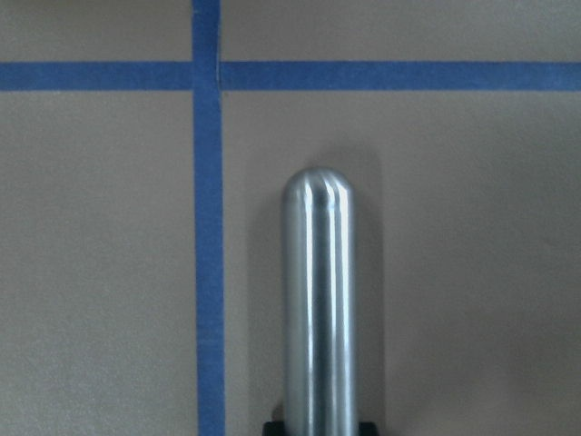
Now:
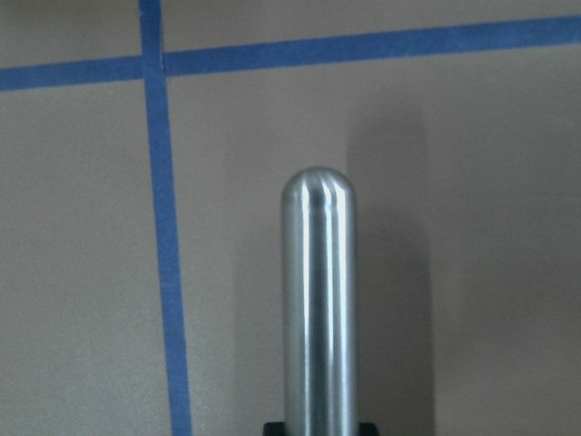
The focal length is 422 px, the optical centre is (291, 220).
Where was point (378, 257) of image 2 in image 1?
[460, 309]
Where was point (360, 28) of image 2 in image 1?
[454, 55]
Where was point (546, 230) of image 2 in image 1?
out of view
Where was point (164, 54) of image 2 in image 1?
[221, 64]
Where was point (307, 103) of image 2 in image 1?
[390, 132]
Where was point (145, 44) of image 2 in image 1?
[197, 50]
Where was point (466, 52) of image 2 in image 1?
[564, 91]
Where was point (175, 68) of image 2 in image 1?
[234, 81]
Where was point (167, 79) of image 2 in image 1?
[223, 93]
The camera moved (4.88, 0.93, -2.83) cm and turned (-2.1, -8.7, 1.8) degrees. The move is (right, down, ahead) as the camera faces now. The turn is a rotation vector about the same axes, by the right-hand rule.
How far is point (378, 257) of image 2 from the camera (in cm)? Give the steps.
Match in image 1: (460, 309)
Lens distortion: small
With the camera's turn undone = (460, 309) rotated by (2.1, 8.7, -1.8) degrees = (541, 292)
Parallax in x = 541 - 378 = 163 px
Pixels from centre = 541 - 291 = 250 px
Depth = (focal length * move right - pixels from centre * move ahead) / parallax = (422 * 4.88 - 250 * (-2.83)) / 163 = (2059.36 - (-707.5)) / 163 = 2766.86 / 163 = 17.0 cm
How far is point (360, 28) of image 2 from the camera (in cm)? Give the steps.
Match in image 1: (454, 55)
Lens distortion: small
With the camera's turn undone = (454, 55) rotated by (2.1, 8.7, -1.8) degrees = (530, 17)
Parallax in x = 530 - 360 = 170 px
Pixels from centre = 530 - 291 = 239 px
Depth = (focal length * move right - pixels from centre * move ahead) / parallax = (422 * 4.88 - 239 * (-2.83)) / 170 = (2059.36 - (-676.37)) / 170 = 2735.73 / 170 = 16.1 cm
